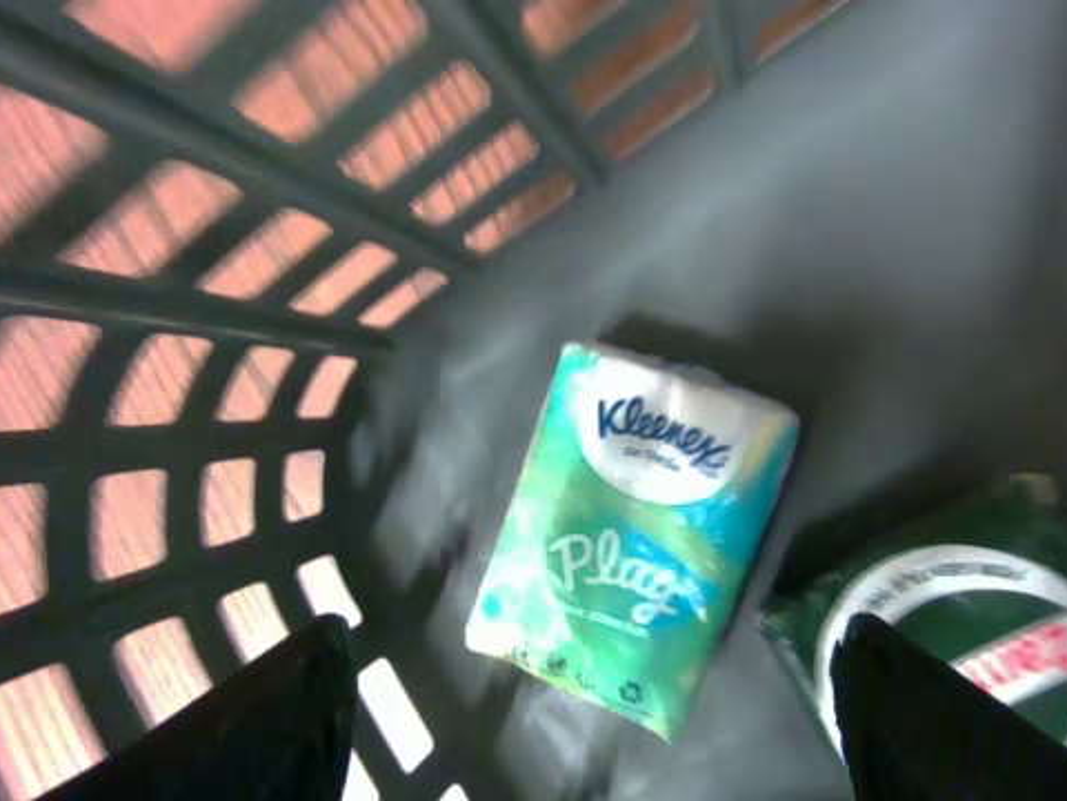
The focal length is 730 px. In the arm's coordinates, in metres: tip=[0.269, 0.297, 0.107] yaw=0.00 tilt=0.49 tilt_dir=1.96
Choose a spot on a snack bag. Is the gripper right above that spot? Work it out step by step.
Snack bag: at (979, 579)
Spot straight below the gripper: (639, 560)
Gap right in the picture ≈ 0.068 m
Gap up in the picture ≈ -0.001 m
Picture right, in the arm's axes = (cos(yaw), sin(yaw)) = (cos(0.00), sin(0.00)) = (1.000, 0.000)
Picture up, in the arm's axes = (-sin(yaw), cos(yaw)) = (0.000, 1.000)
Move = gap right × picture right + gap up × picture up = 0.068 × (1.000, 0.000) + (-0.001) × (0.000, 1.000) = (0.068, -0.001) m
Goal = tip + move = (0.269, 0.297) + (0.068, -0.001) = (0.337, 0.296) m
Length of the move = √(0.068² + (-0.001)²) = 0.068 m
Lined up (within 0.02 m)? 0.068 ≥ 0.02, so no
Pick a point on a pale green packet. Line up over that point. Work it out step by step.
Pale green packet: at (659, 455)
Spot straight below the gripper: (639, 560)
Gap right in the picture ≈ 0.004 m
Gap up in the picture ≈ 0.022 m
Picture right, in the arm's axes = (cos(yaw), sin(yaw)) = (cos(0.00), sin(0.00)) = (1.000, 0.000)
Picture up, in the arm's axes = (-sin(yaw), cos(yaw)) = (0.000, 1.000)
Move = gap right × picture right + gap up × picture up = 0.004 × (1.000, 0.000) + 0.022 × (0.000, 1.000) = (0.004, 0.022) m
Goal = tip + move = (0.269, 0.297) + (0.004, 0.022) = (0.273, 0.319) m
Length of the move = √(0.004² + 0.022²) = 0.022 m
Lined up before moving (within 0.02 m)? 0.022 ≥ 0.02, so no
